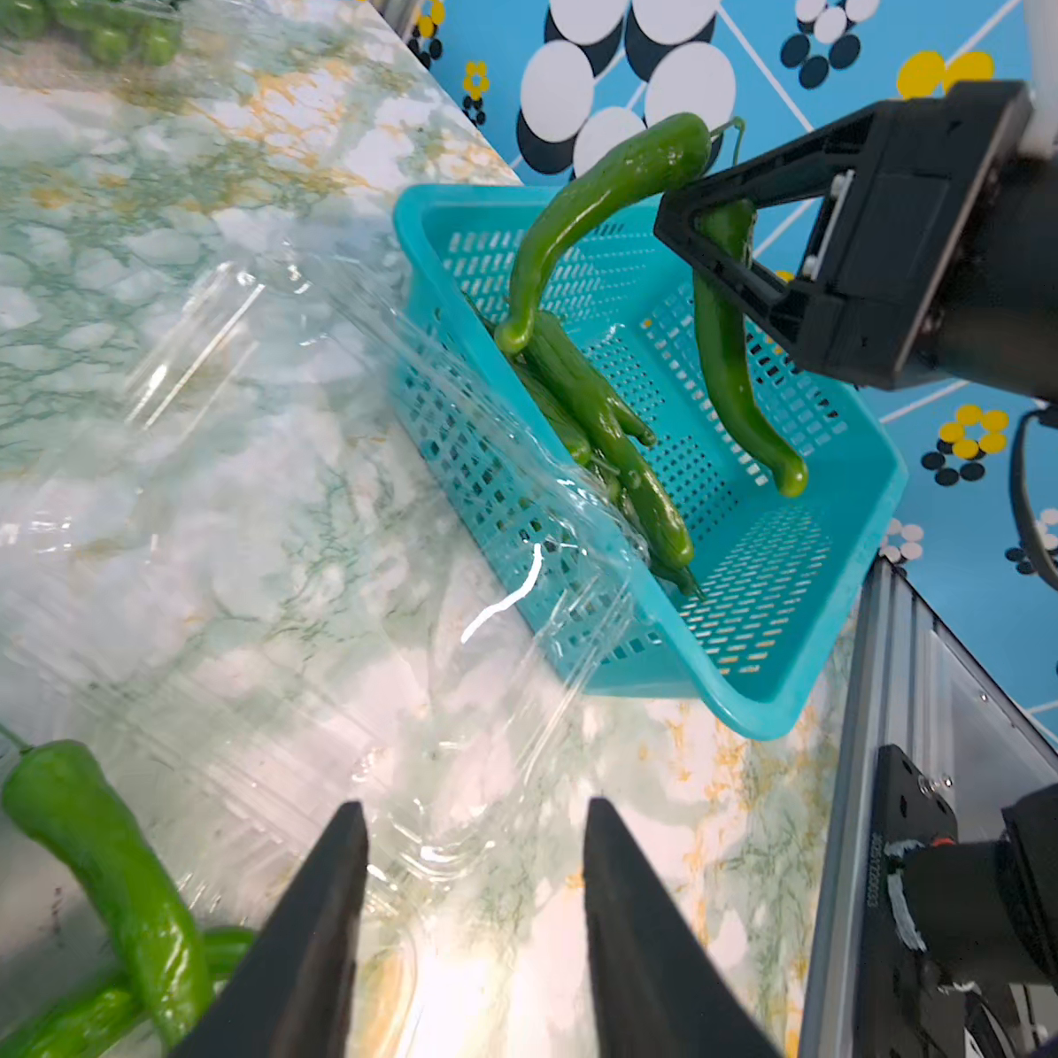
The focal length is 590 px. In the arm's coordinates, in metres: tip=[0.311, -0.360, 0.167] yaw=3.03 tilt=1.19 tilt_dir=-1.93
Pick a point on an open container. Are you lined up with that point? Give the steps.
Open container: pixel (228, 641)
Spot straight below the gripper: (232, 910)
Gap right in the image ≈ -0.021 m
Gap up in the image ≈ 0.083 m
Image right, in the arm's axes = (cos(yaw), sin(yaw)) = (cos(3.03), sin(3.03)) = (-0.994, 0.111)
Image up, in the arm's axes = (-sin(yaw), cos(yaw)) = (-0.111, -0.994)
Move = gap right × image right + gap up × image up = -0.021 × (-0.994, 0.111) + 0.083 × (-0.111, -0.994) = (0.012, -0.085) m
Goal = tip + move = (0.311, -0.360) + (0.012, -0.085) = (0.323, -0.445) m
Length of the move = √(0.012² + (-0.085)²) = 0.086 m
Lined up (within 0.02 m)? 0.086 ≥ 0.02, so no
